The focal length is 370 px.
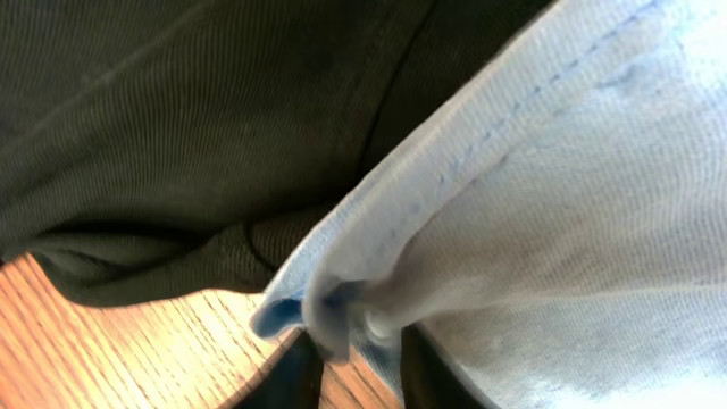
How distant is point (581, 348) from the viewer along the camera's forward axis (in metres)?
0.092

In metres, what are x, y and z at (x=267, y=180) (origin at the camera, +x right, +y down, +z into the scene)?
(-0.023, -0.006, 0.086)

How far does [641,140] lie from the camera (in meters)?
0.077

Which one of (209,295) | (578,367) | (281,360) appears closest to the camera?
(281,360)

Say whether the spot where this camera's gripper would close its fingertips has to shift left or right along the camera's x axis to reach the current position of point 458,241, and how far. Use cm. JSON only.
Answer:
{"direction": "right", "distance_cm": 2.3}

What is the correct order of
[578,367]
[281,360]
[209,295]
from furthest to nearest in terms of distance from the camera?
[209,295]
[578,367]
[281,360]

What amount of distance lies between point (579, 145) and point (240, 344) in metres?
0.110

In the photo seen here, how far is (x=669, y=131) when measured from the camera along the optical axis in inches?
3.00

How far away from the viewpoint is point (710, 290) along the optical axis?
0.272ft

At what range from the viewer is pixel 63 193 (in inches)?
3.52

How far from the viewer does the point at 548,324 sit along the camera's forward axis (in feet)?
0.301

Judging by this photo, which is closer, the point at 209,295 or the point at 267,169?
the point at 267,169

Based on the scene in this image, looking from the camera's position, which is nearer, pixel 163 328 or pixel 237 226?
pixel 237 226

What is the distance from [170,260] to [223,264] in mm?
17

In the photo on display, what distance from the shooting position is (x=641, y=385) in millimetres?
92

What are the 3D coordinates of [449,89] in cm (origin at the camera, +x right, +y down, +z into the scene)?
(1.8, -2.5, 7.9)

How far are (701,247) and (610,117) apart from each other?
0.114ft

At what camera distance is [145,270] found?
0.102 metres

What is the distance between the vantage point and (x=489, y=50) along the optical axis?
76mm

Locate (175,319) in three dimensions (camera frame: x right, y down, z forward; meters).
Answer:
(-0.062, 0.038, 0.120)

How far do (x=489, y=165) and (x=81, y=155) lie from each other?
93 millimetres

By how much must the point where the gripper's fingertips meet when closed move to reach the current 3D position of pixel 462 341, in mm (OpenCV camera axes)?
(27, 3, 4)

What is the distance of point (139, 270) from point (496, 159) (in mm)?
99

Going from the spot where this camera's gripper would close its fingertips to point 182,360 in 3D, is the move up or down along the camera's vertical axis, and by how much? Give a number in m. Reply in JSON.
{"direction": "down", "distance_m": 0.018}

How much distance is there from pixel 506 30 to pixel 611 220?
0.156 feet

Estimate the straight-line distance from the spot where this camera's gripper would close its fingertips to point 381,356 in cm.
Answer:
1.1

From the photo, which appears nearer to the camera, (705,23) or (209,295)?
(705,23)
